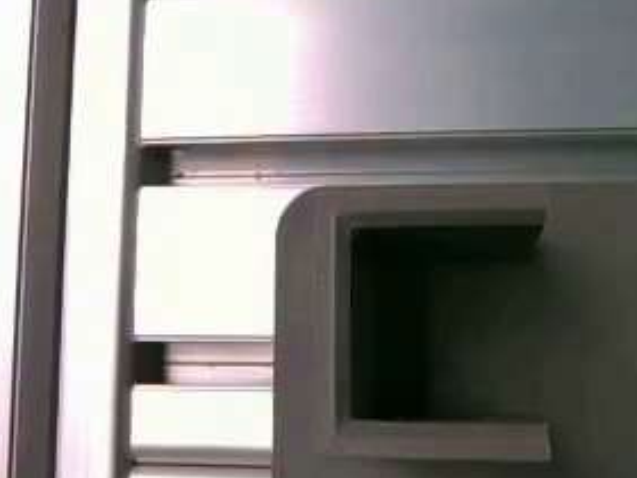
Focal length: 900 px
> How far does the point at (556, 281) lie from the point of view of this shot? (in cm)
16.0
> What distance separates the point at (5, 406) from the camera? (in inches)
7.0
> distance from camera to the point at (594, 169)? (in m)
0.169
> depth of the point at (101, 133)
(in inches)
7.2
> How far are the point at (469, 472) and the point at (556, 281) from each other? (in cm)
3.8
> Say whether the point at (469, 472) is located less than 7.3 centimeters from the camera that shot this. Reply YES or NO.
NO
